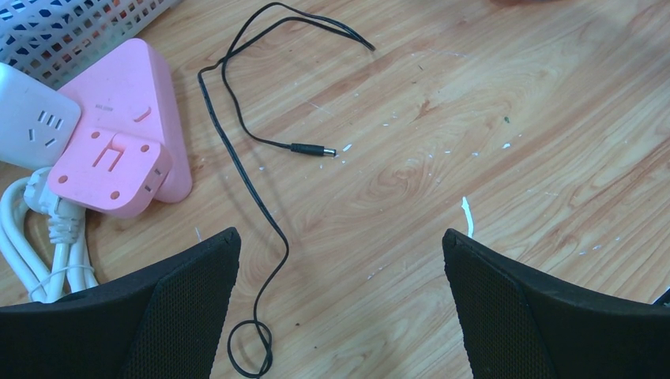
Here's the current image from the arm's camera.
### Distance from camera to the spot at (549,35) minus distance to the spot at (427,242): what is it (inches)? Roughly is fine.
Roughly 3 inches farther from the camera.

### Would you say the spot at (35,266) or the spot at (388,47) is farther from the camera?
The farther one is the spot at (388,47).

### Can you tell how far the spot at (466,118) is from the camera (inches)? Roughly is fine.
Approximately 11 inches.

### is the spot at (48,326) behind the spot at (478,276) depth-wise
nope

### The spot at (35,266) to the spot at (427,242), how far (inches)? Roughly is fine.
About 11 inches.

